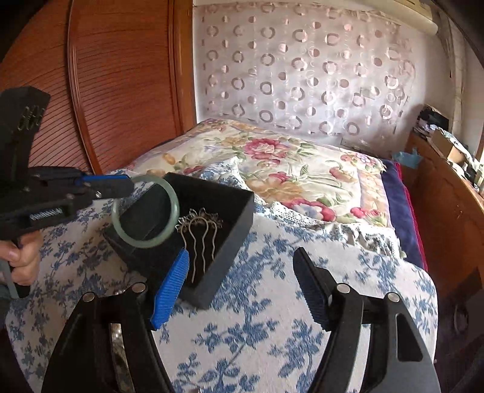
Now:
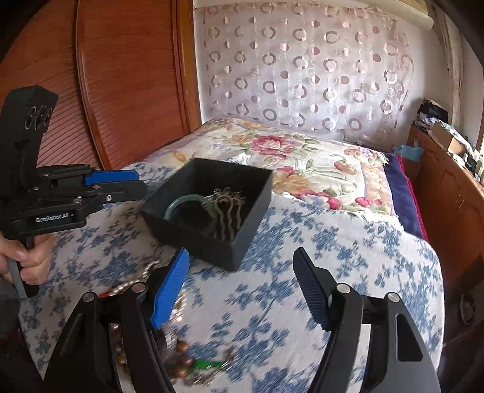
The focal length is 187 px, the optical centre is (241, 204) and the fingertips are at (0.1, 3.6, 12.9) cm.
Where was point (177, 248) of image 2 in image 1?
[147, 272]
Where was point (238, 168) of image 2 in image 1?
[216, 188]
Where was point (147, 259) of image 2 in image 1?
[116, 285]
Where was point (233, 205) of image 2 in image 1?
[208, 229]
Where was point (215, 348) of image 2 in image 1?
[181, 386]
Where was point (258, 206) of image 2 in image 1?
[236, 232]
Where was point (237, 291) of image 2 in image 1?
[206, 331]
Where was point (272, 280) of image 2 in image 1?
[245, 322]
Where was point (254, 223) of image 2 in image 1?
[230, 252]
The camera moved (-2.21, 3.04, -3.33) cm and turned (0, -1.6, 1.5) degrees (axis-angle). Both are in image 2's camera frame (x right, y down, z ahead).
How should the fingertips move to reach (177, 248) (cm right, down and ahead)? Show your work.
Match in image 1: (147, 272)
Lens distortion: too large to triangulate
Depth ≈ 21.5 cm
Right of the camera ≈ -7.7 cm
Down from the camera ≈ 5.5 cm
Offset = (right, down, depth) - fingertips = (-7.7, 5.5, 21.5) - (0.1, 3.6, 12.9) = (-7.8, 1.9, 8.6) cm
Between the fingers? no
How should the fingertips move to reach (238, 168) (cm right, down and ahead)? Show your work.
Match in image 1: (216, 188)
Lens distortion: small
Corrected for the turn = (216, 188) rotated by (0, 1.6, -1.5) degrees = (221, 189)
Parallax in y = 189 - 168 = 21 px
Pixels from centre = 189 - 204 = -15 px
Depth = (focal length * move down - pixels from centre * move ahead) / parallax = (187 * 3.04 - (-15) * (-3.33)) / 21 = (568.48 - 49.95) / 21 = 518.53 / 21 = 24.7 cm
Right of the camera = (x - centre x) * depth / focal length = (238 - 241) * 24.7 / 187 = -0.4 cm
Down from the camera = (y - centre y) * depth / focal length = (168 - 204) * 24.7 / 187 = -4.8 cm
Offset = (right, down, depth) - fingertips = (-0.4, -4.8, 24.7) - (0.1, 3.6, 12.9) = (-0.5, -8.4, 11.8) cm
Between the fingers? no
